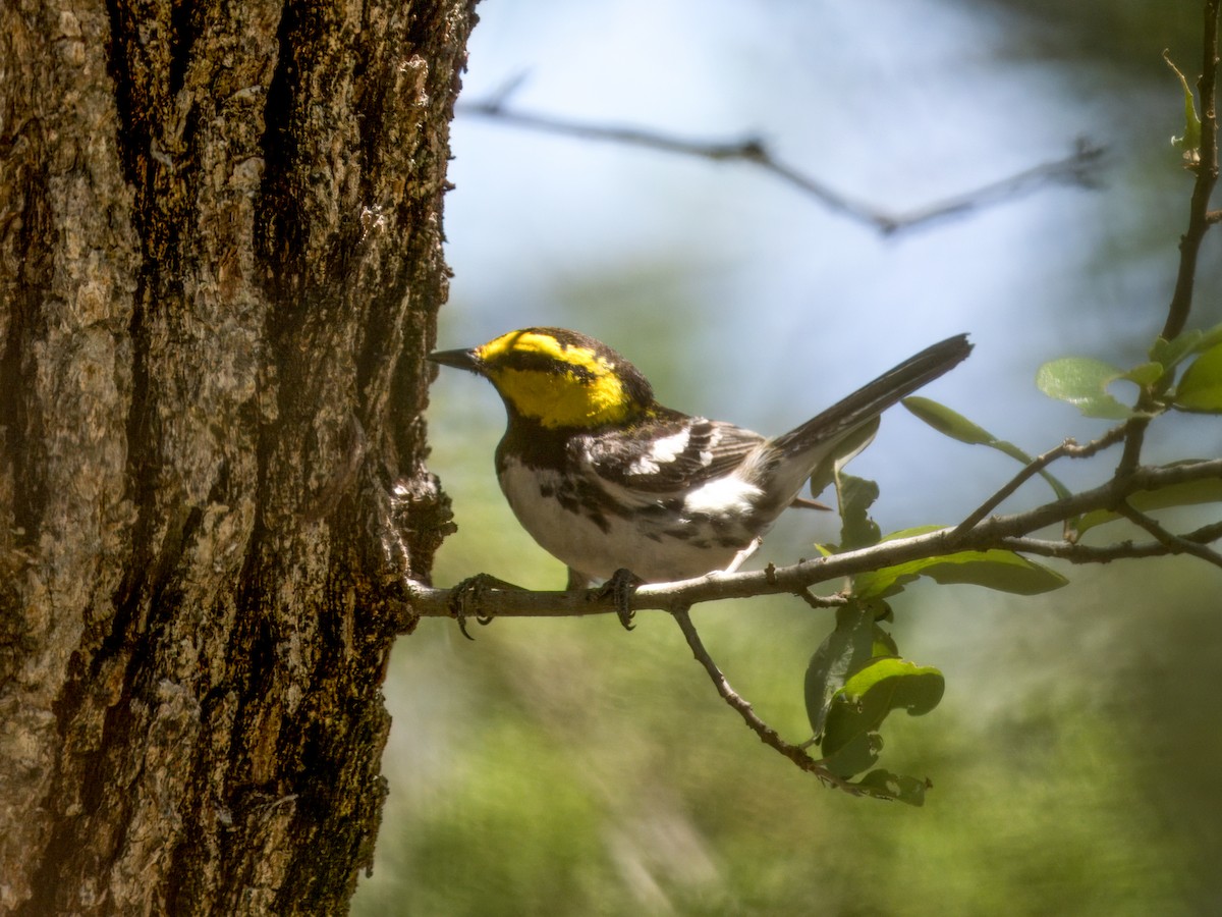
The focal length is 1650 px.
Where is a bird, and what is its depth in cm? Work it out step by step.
Location: (655, 459)
Edge pixels: (497, 454), (952, 367)
Size in the image = √((952 − 497)² + (454 − 367)²) = 463 px
True size ≈ 10.2 cm
Distance = focal length × true size / size in the image = 1650 × 10.2 / 463 = 36.3 cm
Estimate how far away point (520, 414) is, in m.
0.374
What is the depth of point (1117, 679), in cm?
34.0
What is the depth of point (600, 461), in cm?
35.9
